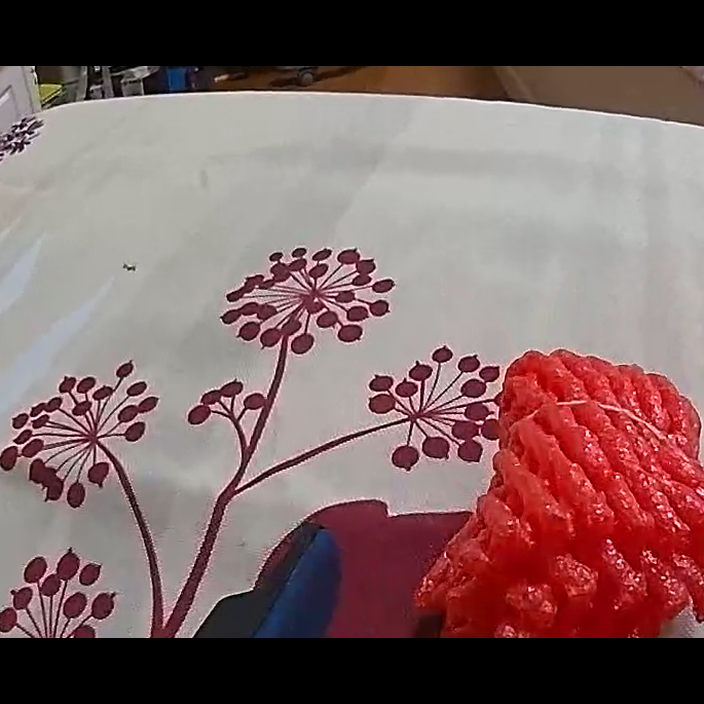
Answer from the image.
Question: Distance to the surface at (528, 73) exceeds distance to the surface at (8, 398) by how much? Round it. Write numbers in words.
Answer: one hundred thirty-two centimetres

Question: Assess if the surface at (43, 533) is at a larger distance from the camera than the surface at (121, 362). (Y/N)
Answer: N

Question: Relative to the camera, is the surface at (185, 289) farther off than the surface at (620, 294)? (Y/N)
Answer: Y

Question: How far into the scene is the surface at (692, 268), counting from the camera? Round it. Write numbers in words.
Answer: twenty centimetres

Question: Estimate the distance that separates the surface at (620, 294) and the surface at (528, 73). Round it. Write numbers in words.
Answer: one hundred fifty-five centimetres

